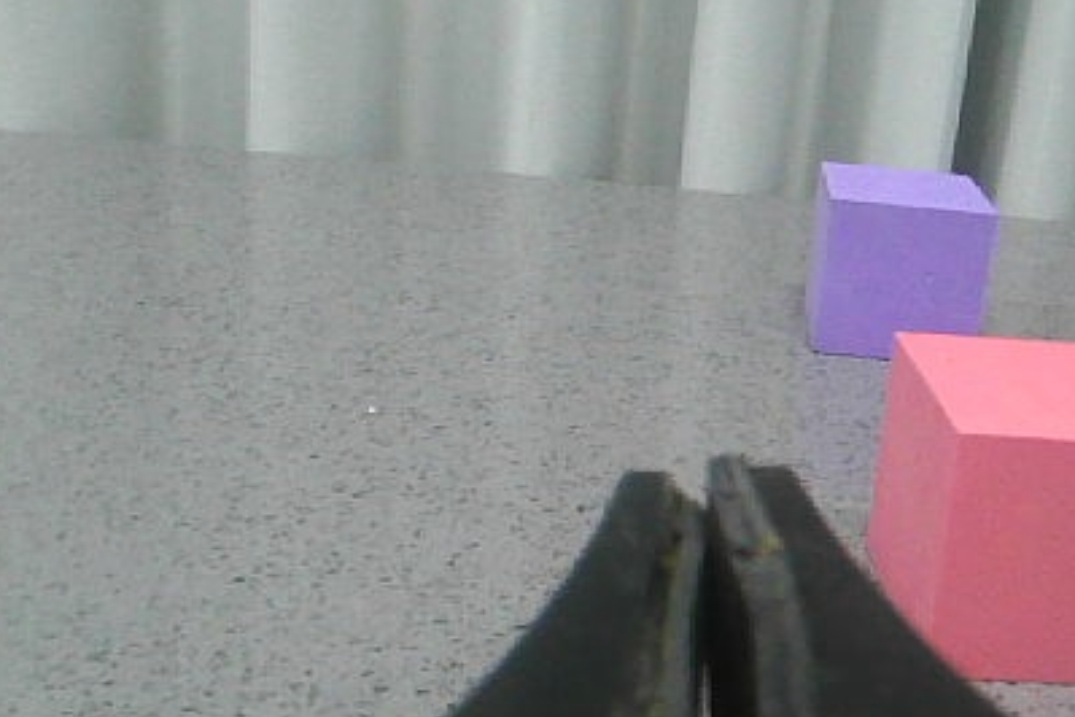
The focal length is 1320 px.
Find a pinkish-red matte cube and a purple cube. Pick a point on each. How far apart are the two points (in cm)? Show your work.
Pinkish-red matte cube: at (1049, 483), depth ~ 28.5 cm
Purple cube: at (903, 241), depth ~ 47.7 cm
Gap across the image ~ 5.4 cm
Depth gap = 47.7 - 28.5 = 19.2 cm
Straight-line distance = sqrt(gap across the image**2 + depth gap**2) = sqrt(5.4**2 + 19.2**2) = 19.9 cm
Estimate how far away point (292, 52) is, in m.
0.690
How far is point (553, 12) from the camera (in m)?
0.688
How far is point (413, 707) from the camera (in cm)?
27.0
